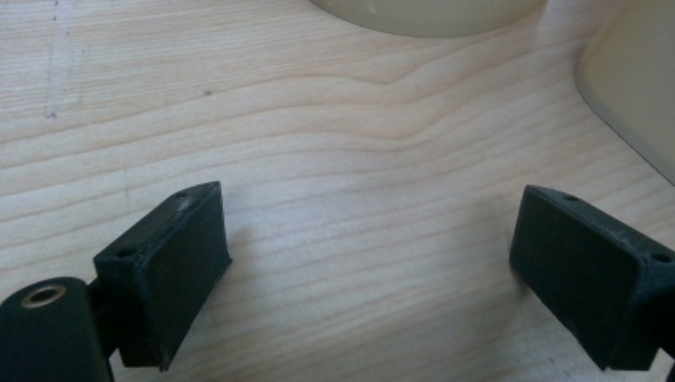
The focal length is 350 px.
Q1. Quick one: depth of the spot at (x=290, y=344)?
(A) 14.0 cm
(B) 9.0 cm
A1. B

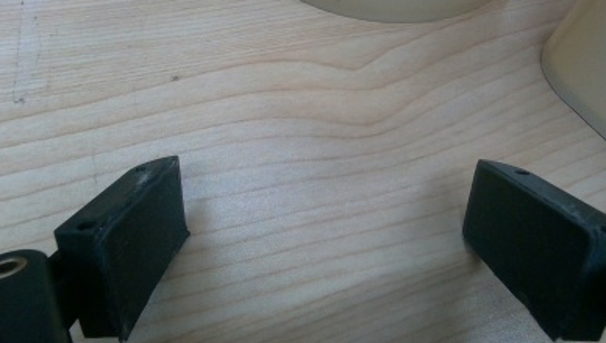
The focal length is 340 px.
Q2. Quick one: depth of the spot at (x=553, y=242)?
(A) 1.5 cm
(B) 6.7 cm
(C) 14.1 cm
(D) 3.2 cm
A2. B

